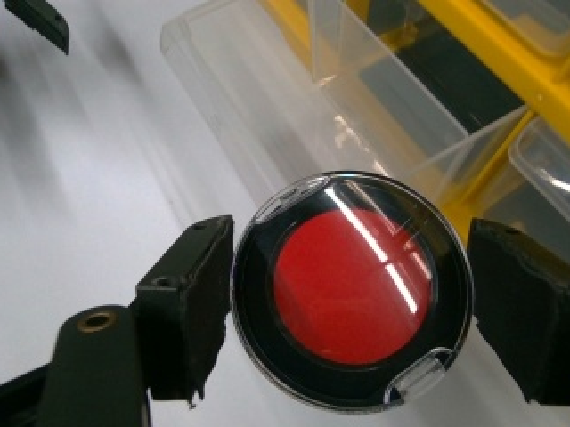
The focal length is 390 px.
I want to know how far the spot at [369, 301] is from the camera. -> Approximately 8.0 cm.
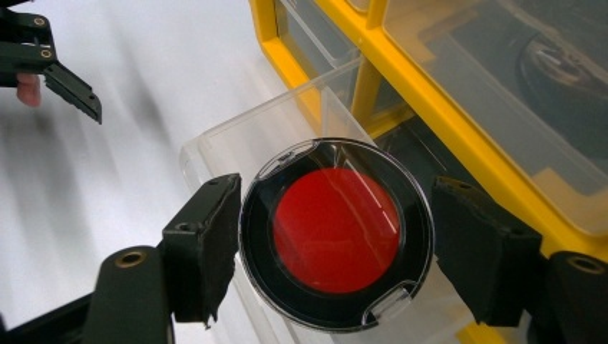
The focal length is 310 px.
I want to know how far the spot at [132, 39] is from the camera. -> Approximately 31.8 cm.
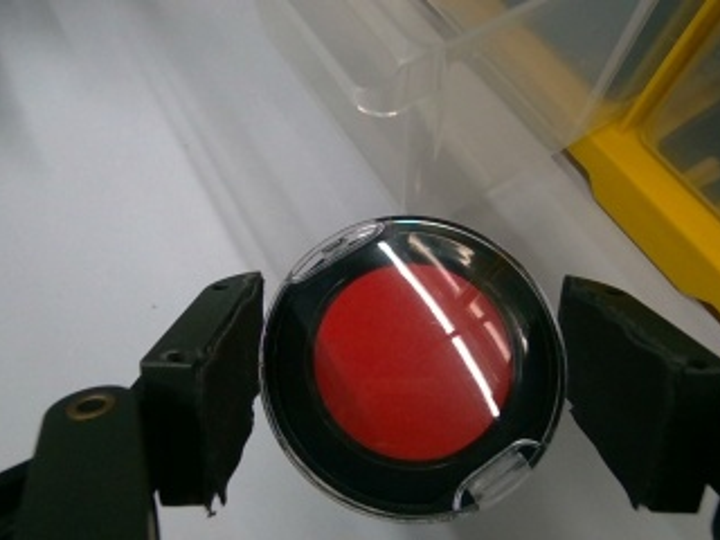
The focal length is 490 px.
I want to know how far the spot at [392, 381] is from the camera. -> Approximately 8.1 cm.
